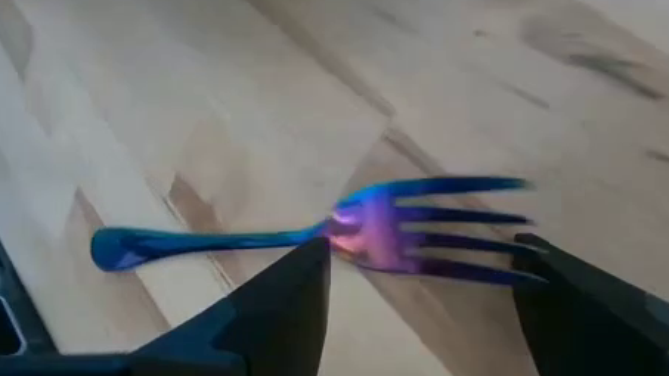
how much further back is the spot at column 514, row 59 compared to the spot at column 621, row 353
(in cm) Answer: 4.6 centimetres
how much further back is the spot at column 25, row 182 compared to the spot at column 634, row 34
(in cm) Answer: 18.6 centimetres
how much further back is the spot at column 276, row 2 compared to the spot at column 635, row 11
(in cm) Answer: 5.9 centimetres
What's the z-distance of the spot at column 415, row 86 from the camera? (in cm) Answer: 12.4 centimetres
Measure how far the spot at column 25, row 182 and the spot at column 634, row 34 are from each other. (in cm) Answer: 29.6 centimetres
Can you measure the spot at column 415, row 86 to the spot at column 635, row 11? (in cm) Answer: 5.3 centimetres
